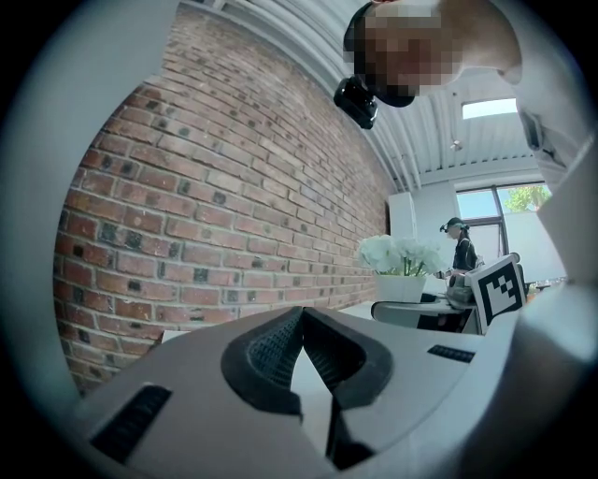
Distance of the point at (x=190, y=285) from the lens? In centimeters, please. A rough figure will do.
Looks like 32 cm.
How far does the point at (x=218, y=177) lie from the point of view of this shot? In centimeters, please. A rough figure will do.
Maybe 39 cm.
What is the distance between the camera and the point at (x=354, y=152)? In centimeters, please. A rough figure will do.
I'd say 112 cm.
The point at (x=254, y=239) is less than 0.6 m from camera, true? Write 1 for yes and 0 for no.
1
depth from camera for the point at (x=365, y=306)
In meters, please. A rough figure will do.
Estimated at 0.89 m.
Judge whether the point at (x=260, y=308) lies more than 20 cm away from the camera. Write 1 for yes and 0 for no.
1
